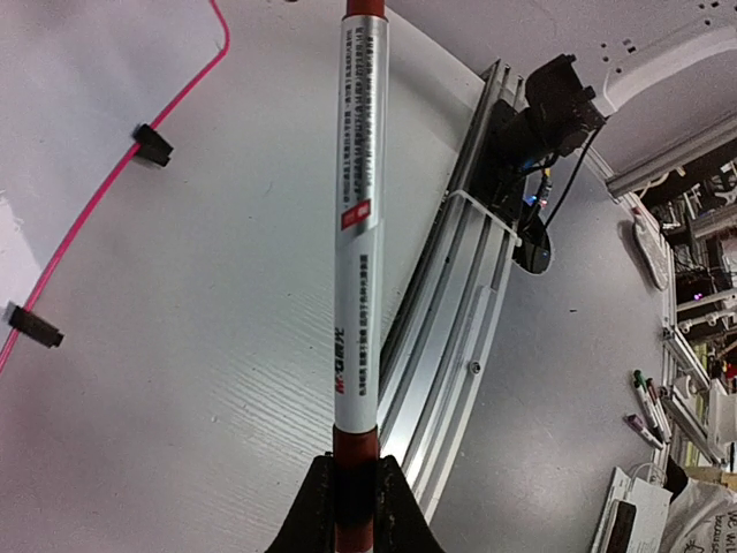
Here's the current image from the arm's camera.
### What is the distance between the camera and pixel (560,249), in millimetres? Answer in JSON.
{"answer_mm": 465}

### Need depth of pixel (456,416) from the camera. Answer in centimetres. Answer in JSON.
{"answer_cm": 31.7}

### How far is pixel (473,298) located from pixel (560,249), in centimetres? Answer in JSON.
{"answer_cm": 18.8}

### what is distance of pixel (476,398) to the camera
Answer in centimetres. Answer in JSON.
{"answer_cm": 33.6}

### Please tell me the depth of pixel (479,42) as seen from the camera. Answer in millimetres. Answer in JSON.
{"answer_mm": 514}

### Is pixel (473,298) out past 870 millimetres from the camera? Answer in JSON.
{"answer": false}

